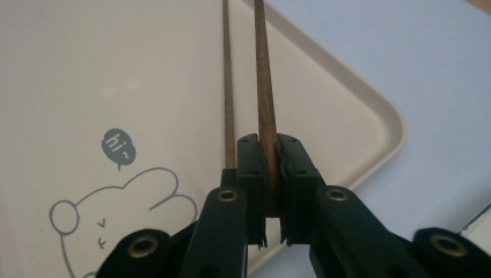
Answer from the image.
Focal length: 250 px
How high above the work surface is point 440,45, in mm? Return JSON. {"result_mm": 0}
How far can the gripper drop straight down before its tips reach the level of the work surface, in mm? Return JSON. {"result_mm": 57}
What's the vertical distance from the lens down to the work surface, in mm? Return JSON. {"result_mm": 156}
